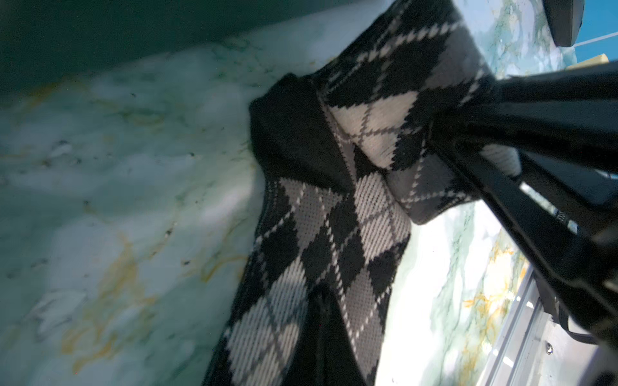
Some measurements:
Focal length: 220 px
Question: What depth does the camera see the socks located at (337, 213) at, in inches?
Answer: Roughly 3.7 in.

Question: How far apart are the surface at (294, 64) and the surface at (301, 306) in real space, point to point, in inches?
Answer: Roughly 3.9 in.

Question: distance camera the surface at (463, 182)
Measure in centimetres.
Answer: Roughly 8.8 cm.

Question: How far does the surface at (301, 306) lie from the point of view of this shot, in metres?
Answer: Roughly 0.085 m.

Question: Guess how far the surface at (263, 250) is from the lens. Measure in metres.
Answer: Roughly 0.081 m.

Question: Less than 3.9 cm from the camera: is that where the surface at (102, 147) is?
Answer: No.

